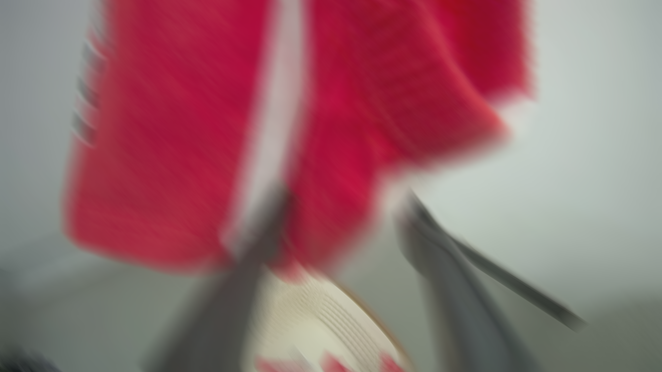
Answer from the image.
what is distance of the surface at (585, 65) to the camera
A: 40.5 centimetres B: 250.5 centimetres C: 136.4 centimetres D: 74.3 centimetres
A
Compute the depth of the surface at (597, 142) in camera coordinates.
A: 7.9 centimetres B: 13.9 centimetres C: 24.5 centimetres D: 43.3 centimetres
D
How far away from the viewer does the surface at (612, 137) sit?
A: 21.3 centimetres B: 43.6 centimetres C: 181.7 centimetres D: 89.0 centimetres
B
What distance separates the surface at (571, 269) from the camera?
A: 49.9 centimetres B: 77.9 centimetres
A
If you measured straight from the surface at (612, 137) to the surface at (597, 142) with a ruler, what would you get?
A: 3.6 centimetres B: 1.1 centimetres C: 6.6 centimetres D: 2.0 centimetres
A
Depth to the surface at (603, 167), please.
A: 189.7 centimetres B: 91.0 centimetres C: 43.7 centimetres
C
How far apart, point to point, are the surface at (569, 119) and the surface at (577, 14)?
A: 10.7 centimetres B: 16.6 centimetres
B
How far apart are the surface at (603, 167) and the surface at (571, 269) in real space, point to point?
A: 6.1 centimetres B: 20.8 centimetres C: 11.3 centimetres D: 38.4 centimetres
B
